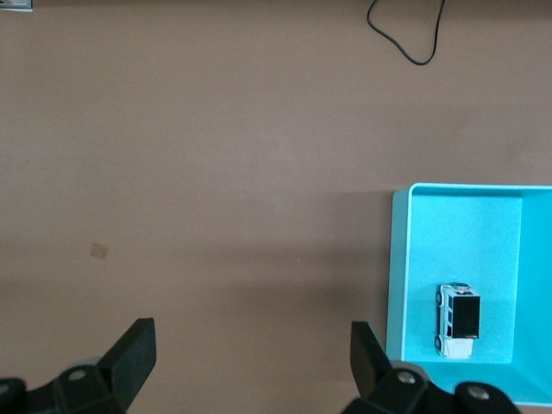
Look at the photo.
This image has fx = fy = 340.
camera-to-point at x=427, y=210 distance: 22.6 inches
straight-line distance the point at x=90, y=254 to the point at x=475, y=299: 25.7 inches
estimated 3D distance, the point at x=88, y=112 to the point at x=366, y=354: 24.8 inches
